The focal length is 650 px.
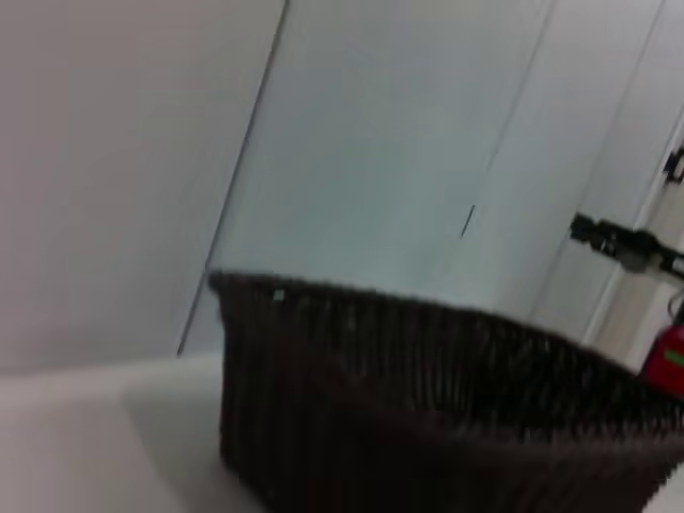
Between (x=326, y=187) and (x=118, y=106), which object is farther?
(x=326, y=187)

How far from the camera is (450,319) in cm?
63.6

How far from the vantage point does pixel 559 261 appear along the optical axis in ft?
3.427

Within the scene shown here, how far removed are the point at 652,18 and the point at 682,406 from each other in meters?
0.611

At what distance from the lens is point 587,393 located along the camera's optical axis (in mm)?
616

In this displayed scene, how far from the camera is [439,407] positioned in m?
0.647

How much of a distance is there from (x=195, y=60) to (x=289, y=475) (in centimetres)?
28.8

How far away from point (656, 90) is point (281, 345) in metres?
0.907

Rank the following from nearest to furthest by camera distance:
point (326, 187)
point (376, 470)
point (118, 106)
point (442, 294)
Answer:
point (376, 470) → point (118, 106) → point (326, 187) → point (442, 294)

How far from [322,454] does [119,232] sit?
0.227 m

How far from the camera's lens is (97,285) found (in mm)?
483

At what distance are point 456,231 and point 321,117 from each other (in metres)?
0.294

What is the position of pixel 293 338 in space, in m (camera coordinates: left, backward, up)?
(0.024, -0.369, -0.045)

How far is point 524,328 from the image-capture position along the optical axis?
65.4 cm

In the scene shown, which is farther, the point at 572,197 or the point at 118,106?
the point at 572,197

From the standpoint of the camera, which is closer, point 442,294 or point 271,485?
point 271,485

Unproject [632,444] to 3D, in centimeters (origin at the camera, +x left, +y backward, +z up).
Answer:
(-16.5, -36.6, -10.3)

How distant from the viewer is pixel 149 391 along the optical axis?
1.678 feet

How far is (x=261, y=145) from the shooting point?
524 mm

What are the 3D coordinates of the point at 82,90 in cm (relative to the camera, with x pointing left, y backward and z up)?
(16.0, -41.8, 10.8)

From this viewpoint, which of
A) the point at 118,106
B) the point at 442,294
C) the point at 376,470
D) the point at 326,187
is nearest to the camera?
the point at 376,470

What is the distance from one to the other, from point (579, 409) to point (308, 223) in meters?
0.309

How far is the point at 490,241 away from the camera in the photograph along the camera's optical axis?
852 mm
